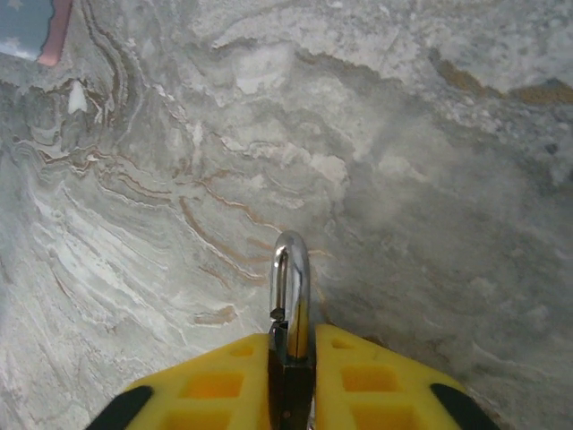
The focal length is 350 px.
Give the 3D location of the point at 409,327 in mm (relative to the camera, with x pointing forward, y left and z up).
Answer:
(92, -32, -30)

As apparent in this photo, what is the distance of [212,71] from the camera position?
13.1 centimetres

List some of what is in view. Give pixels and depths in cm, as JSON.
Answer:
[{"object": "padlock", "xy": [290, 367], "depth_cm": 8.3}]

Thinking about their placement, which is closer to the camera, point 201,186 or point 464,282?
point 464,282

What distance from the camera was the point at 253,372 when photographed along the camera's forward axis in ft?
0.227

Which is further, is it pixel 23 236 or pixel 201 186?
pixel 23 236

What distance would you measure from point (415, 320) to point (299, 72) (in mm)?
80

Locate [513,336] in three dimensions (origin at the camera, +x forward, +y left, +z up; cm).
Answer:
(7.9, -5.1, -2.8)

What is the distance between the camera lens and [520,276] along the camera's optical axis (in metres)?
0.078

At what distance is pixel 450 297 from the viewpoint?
0.086 m

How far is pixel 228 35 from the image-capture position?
12.6 cm

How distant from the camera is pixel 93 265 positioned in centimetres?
18.9

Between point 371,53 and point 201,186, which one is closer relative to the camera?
point 371,53

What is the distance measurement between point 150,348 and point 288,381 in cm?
10.2

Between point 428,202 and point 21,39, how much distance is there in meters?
0.228

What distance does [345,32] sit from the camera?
0.100 m

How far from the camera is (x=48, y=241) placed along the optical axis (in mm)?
222

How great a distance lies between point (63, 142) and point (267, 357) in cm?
19.6
